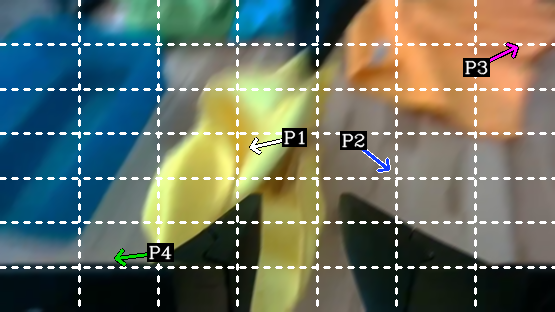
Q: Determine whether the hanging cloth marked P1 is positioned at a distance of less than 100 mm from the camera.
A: No
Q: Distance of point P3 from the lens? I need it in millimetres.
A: ~382 mm
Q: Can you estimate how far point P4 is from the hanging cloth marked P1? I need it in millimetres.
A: ~185 mm
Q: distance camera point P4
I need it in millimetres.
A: ~267 mm
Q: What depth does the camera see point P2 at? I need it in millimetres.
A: ~301 mm
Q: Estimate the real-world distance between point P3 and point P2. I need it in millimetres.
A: ~278 mm
